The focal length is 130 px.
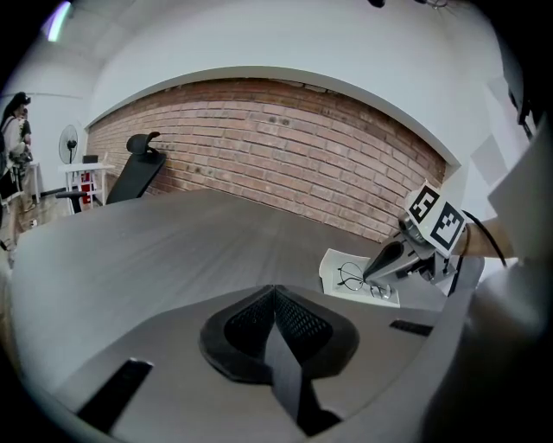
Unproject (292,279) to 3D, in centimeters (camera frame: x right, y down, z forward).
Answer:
(3.4, 10.2, 22.4)

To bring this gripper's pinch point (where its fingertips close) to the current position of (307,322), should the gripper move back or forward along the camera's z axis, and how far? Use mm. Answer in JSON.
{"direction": "back", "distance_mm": 40}

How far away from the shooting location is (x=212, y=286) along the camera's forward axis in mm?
162

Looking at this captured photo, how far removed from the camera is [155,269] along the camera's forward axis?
147 millimetres

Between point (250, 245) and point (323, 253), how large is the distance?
0.205 metres

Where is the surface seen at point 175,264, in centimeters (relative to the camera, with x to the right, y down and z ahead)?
(-15.3, 6.5, 17.1)

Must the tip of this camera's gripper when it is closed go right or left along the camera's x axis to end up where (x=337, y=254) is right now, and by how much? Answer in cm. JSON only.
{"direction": "right", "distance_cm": 12.2}

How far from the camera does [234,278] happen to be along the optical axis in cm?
19.0

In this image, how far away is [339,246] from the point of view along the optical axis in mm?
436

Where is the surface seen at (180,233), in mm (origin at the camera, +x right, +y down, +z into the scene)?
(-204, 23, 249)

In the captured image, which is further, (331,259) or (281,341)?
(331,259)

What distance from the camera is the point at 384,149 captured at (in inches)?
20.21

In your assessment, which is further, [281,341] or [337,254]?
[337,254]

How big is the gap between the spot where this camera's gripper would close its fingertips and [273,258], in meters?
0.162

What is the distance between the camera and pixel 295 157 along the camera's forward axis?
61.4cm

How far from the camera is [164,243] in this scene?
0.664 ft

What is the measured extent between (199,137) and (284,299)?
0.942 metres

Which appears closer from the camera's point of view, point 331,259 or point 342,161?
point 331,259

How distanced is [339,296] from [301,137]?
0.677 meters

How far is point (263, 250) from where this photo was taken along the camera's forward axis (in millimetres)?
288

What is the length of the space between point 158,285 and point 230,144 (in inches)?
29.04

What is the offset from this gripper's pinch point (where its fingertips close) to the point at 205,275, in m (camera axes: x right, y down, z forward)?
(-0.111, 0.026, 0.065)

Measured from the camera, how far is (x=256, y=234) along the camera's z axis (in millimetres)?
348

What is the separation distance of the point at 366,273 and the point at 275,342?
0.197 m

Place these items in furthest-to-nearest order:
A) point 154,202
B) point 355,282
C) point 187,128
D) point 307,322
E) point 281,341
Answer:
point 187,128 > point 154,202 > point 355,282 > point 281,341 > point 307,322

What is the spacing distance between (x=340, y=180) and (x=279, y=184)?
12.33 inches

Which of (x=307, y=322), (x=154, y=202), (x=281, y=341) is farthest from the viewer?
(x=154, y=202)
